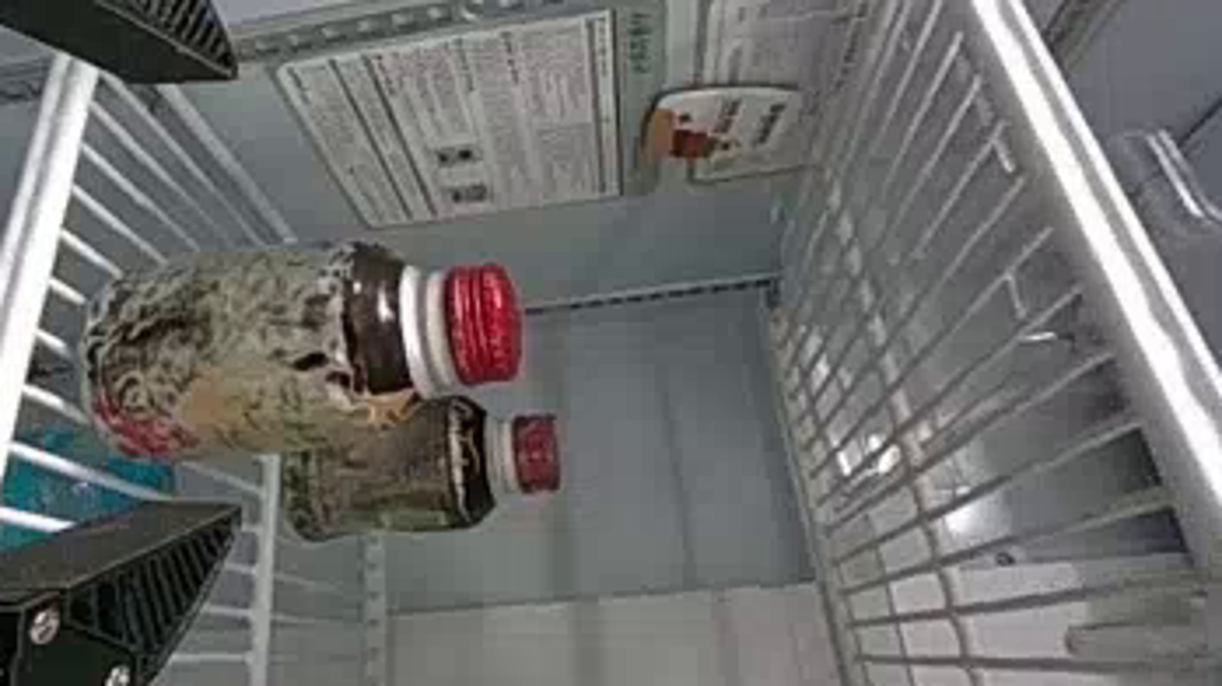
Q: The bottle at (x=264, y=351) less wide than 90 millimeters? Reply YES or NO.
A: YES.
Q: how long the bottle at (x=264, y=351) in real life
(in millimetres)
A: 130 millimeters.
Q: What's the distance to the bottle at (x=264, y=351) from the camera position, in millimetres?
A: 217 millimeters.
